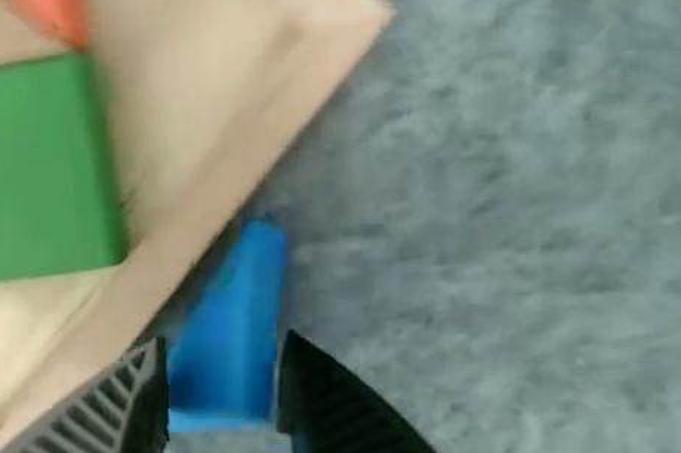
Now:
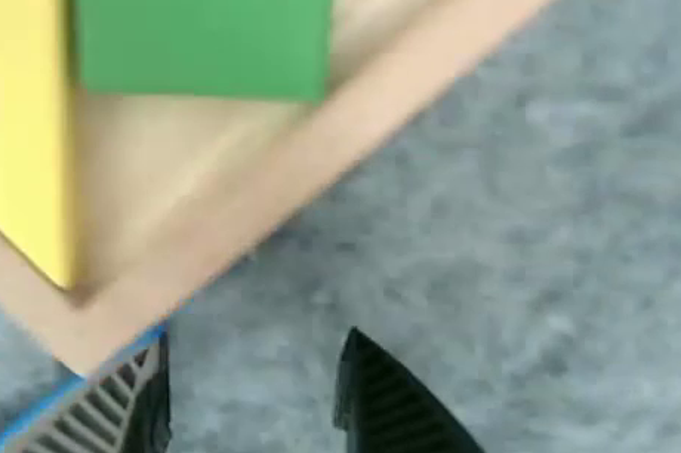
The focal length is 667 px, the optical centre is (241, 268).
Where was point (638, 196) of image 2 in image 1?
[429, 312]
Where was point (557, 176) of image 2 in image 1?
[349, 304]
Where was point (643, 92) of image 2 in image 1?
[405, 222]
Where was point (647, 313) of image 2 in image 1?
[473, 418]
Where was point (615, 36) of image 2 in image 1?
[364, 179]
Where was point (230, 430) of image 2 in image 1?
out of view
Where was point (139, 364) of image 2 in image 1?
on the gripper
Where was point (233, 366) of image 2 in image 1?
out of view
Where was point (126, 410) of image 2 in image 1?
on the gripper
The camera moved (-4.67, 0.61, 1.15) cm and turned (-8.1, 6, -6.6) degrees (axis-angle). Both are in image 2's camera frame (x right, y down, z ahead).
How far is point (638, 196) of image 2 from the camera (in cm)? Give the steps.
Match in image 1: (429, 312)
Lens distortion: small
With the camera's turn undone = (429, 312) rotated by (8.1, -6, 6.6) degrees = (355, 235)
Parallax in x = 355 - 638 = -283 px
Pixels from centre = 355 - 241 = 114 px
Depth = (focal length * move right - pixels from centre * move ahead) / parallax = (667 * (-4.67) - 114 * 1.15) / (-283) = (-3114.89 - 131.1) / (-283) = -3245.99 / (-283) = 11.5 cm
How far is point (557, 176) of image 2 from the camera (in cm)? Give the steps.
Match in image 1: (349, 304)
Lens distortion: small
With the camera's turn undone = (349, 304) rotated by (8.1, -6, 6.6) degrees = (279, 218)
Parallax in x = 279 - 557 = -278 px
Pixels from centre = 279 - 241 = 38 px
Depth = (focal length * move right - pixels from centre * move ahead) / parallax = (667 * (-4.67) - 38 * 1.15) / (-278) = (-3114.89 - 43.7) / (-278) = -3158.59 / (-278) = 11.4 cm
